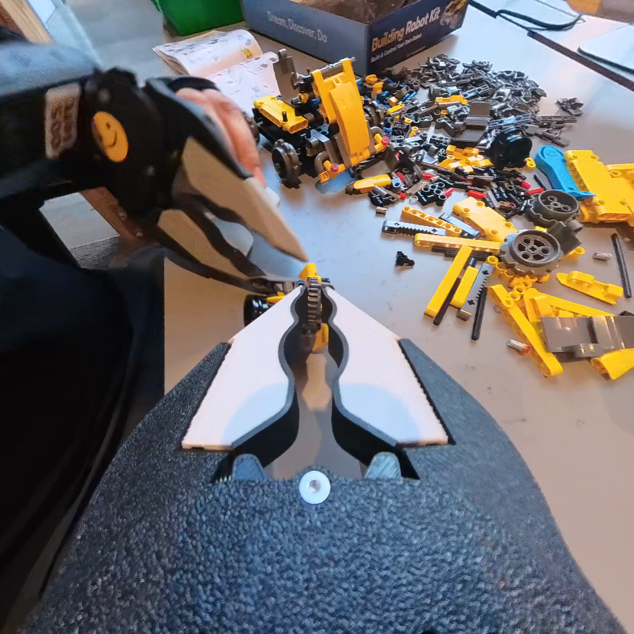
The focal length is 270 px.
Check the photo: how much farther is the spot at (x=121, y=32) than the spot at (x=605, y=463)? 2528 mm
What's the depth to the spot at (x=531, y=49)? 403 mm
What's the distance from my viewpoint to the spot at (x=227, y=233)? 221 mm
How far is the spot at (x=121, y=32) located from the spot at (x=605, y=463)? 4431 mm
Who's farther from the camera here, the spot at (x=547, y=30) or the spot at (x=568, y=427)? The spot at (x=547, y=30)
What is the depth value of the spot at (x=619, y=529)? 135 mm
